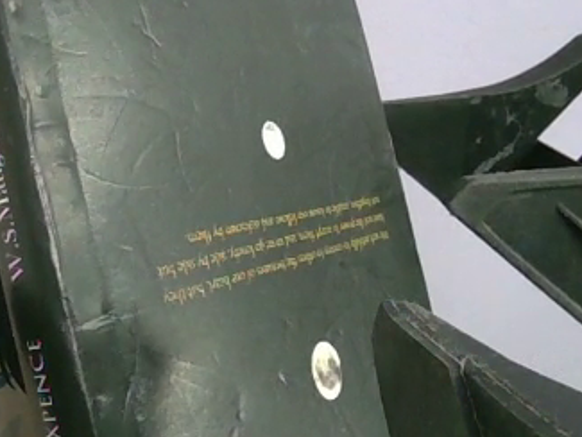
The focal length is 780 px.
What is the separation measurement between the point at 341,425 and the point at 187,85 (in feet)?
0.302

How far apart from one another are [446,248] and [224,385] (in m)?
0.643

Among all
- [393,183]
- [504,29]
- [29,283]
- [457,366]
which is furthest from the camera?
[504,29]

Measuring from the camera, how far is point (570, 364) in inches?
30.37

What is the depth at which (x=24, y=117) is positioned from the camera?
0.134 metres

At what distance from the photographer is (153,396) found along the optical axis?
0.146 metres

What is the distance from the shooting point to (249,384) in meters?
0.169

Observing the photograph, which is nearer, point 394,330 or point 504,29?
point 394,330

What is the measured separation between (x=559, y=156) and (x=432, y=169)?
0.054 m

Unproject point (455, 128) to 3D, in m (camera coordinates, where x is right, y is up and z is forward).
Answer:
(0.071, 0.040, 0.356)

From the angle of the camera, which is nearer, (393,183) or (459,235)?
(393,183)

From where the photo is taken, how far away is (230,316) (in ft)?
0.553

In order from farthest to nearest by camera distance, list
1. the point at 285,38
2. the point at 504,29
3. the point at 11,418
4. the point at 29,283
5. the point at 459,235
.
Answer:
the point at 459,235 → the point at 504,29 → the point at 285,38 → the point at 11,418 → the point at 29,283

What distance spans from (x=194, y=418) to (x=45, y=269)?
0.044m

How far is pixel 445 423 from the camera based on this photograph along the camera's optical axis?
0.371 ft

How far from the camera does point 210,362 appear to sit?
0.160 meters

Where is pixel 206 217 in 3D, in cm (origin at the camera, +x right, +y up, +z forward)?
(-1.9, 0.0, 16.8)

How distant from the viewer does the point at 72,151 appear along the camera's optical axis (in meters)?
0.141

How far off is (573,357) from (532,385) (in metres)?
0.711

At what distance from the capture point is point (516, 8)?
70.7cm

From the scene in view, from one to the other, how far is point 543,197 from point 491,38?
19.41 inches

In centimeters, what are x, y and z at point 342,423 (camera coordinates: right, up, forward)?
(1.2, -5.1, 19.6)

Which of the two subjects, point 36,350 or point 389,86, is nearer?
point 36,350
